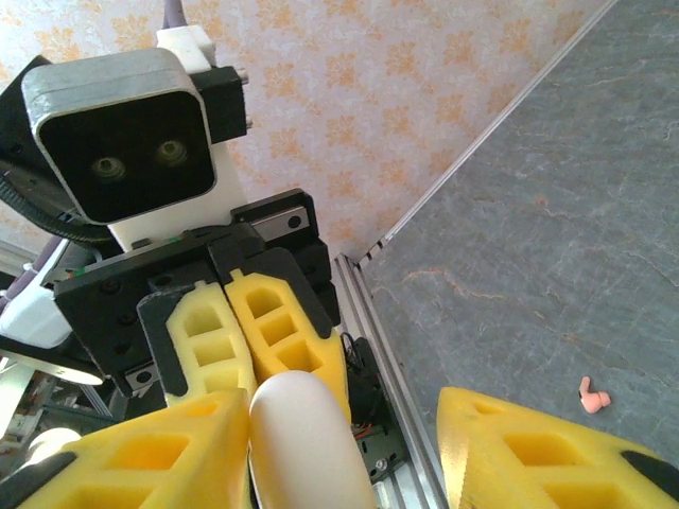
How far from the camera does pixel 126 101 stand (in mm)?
104

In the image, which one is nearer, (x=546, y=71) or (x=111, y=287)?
(x=111, y=287)

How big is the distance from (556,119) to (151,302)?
575 mm

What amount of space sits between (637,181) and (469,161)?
0.255 metres

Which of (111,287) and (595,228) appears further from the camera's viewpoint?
(595,228)

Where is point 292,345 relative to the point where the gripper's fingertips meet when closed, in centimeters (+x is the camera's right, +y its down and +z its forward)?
(-1.6, -0.7, 3.2)

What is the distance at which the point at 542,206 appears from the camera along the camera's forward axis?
502mm

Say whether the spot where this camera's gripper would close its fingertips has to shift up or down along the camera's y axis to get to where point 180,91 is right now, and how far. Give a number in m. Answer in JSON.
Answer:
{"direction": "up", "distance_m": 0.077}

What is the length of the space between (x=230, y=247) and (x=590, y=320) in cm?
38.2

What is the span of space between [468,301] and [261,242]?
420 millimetres

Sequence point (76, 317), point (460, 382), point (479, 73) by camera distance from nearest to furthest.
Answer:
1. point (76, 317)
2. point (460, 382)
3. point (479, 73)

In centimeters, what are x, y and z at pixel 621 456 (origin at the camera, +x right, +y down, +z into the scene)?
(4.2, 3.1, 6.2)

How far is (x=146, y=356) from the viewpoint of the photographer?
0.157 meters

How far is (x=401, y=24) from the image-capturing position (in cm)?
60.7

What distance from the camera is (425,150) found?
0.728 metres

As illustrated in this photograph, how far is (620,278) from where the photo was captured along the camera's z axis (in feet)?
1.296

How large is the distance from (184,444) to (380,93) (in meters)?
0.657

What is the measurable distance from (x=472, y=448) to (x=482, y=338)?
439 millimetres

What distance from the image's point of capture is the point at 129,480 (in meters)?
0.057

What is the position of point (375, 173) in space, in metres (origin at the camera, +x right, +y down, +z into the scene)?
(0.055, -0.137, 0.732)

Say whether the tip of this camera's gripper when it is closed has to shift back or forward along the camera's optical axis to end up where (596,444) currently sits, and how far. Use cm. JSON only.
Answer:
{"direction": "back", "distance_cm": 2.8}

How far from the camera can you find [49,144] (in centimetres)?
10.3

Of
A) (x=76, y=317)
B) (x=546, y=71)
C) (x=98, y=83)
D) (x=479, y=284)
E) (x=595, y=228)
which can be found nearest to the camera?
(x=98, y=83)

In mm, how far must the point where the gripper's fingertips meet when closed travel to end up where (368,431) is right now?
472

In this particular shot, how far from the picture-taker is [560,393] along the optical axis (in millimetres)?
388

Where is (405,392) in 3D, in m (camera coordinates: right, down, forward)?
(0.079, 0.181, 0.527)

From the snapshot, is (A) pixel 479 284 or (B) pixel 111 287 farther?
(A) pixel 479 284
